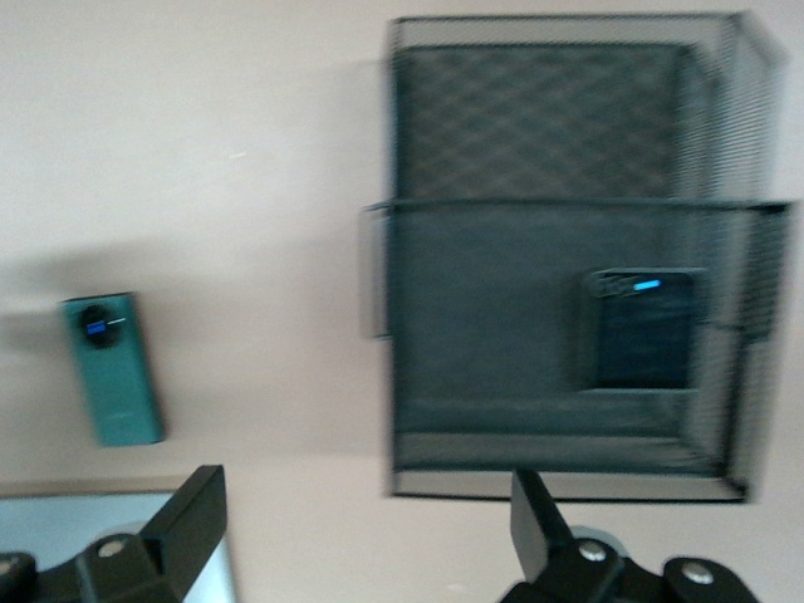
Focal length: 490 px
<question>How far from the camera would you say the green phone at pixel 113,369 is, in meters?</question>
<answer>0.475 m.</answer>
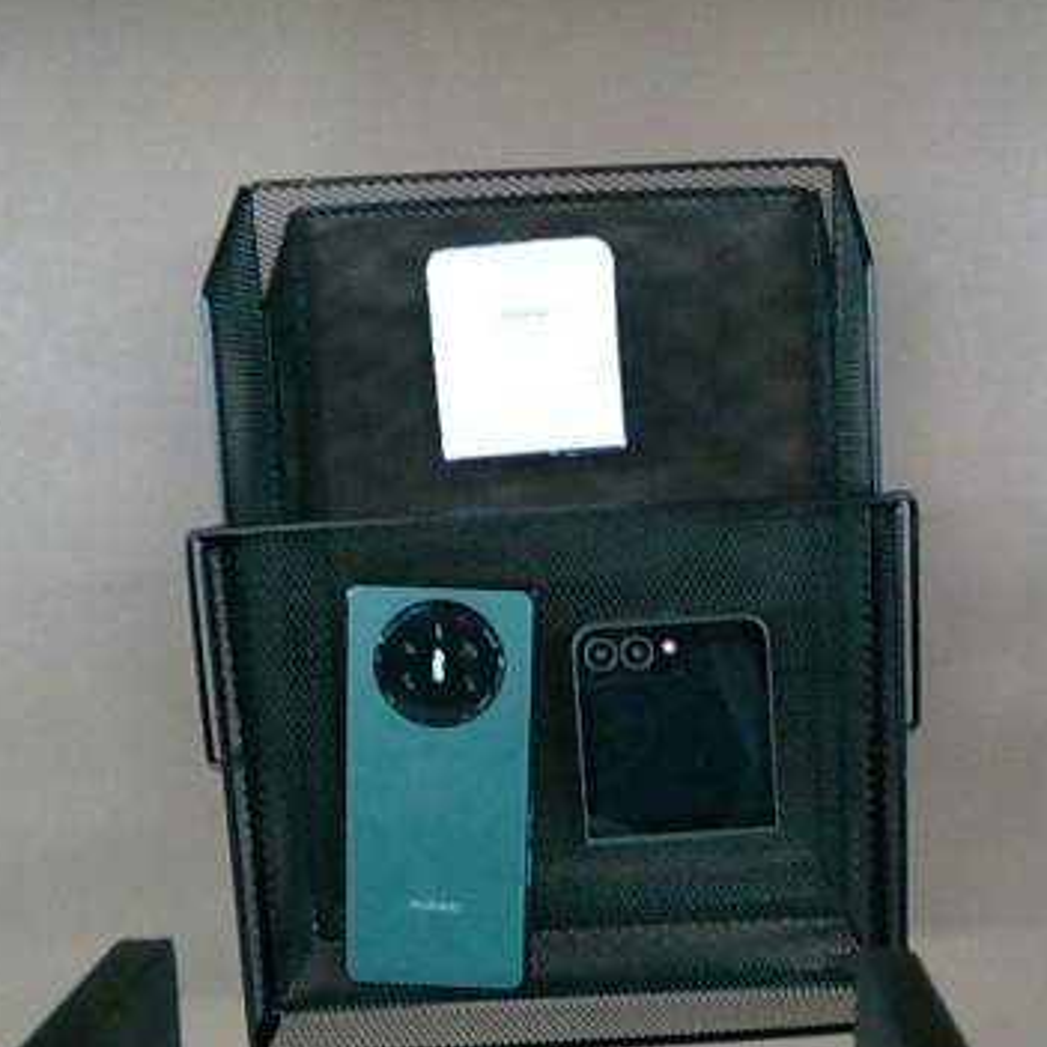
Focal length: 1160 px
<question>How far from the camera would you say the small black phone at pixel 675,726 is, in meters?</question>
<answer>0.425 m.</answer>
